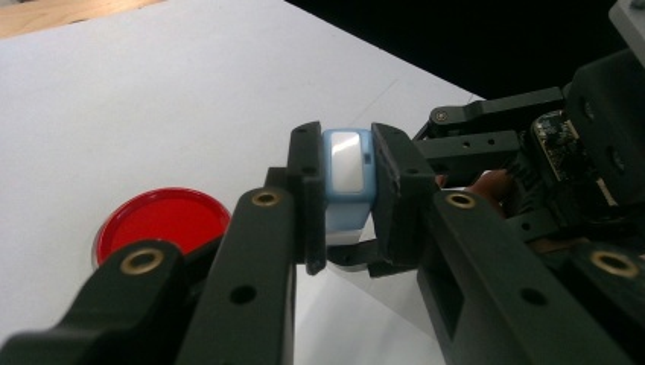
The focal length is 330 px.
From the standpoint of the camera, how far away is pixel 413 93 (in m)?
0.41

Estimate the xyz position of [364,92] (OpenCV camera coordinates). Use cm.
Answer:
(5.1, -10.6, 38.9)

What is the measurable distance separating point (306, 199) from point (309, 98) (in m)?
0.29

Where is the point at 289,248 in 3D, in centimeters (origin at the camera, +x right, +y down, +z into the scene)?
(-0.6, 1.3, 6.4)

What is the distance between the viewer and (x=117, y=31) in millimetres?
352

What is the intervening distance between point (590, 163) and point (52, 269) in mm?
264

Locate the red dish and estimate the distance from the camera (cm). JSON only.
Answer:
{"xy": [163, 221], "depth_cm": 20.4}

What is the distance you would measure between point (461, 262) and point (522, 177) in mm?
98

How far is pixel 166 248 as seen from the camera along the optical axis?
0.205 feet

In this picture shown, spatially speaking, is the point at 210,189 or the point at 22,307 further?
the point at 210,189

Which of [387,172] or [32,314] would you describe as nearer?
[387,172]

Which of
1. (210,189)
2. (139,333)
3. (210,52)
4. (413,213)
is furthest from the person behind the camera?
(210,52)

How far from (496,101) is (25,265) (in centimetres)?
25.5

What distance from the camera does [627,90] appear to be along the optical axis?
0.10 metres

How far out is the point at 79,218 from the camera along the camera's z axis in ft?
0.67

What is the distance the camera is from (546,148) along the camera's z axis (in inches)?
5.00

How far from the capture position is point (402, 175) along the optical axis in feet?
0.27

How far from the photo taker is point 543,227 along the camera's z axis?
123 mm
